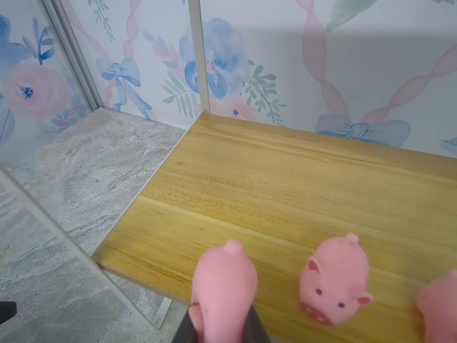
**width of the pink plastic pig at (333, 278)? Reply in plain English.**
Maybe 0.037 m.

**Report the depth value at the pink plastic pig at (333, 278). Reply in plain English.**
It's 0.114 m away.

